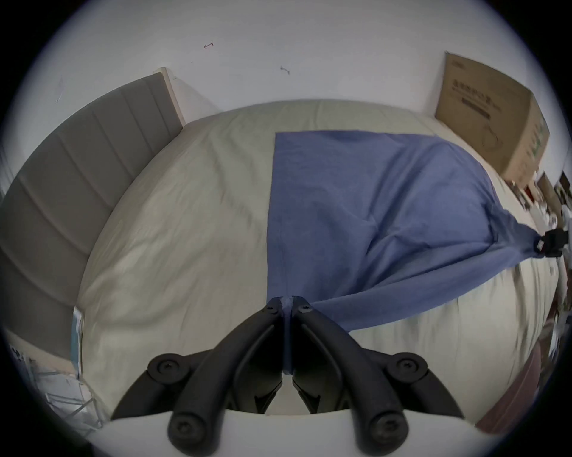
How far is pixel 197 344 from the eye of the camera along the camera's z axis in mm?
145

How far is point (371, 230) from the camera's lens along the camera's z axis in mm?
197

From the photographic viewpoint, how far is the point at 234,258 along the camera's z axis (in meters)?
0.206

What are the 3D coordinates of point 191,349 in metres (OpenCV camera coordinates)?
(-0.108, 0.137, 0.141)

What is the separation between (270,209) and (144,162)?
0.602 m

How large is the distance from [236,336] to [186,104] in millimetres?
1050

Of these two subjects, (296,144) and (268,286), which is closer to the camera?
(268,286)

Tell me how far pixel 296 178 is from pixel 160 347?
326mm

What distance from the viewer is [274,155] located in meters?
0.335

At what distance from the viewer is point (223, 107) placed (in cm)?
69.1

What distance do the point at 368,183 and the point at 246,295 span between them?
243 millimetres

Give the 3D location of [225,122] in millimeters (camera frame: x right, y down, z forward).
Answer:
(-237, -419, 552)

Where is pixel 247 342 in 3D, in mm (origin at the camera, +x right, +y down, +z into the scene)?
(-17, 49, 62)

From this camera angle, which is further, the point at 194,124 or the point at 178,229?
the point at 194,124

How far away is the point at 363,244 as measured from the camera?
0.616ft

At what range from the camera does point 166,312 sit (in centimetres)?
16.7

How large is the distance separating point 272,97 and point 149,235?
80.5 cm

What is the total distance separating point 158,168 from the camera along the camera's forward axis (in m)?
0.411

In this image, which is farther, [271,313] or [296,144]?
[296,144]

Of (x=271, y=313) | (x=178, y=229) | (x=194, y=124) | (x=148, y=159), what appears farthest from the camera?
(x=194, y=124)

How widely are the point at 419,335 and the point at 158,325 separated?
0.318 metres

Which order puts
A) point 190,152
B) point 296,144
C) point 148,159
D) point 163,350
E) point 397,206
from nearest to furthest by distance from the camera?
point 163,350 < point 397,206 < point 296,144 < point 190,152 < point 148,159

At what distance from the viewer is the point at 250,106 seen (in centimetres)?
66.2
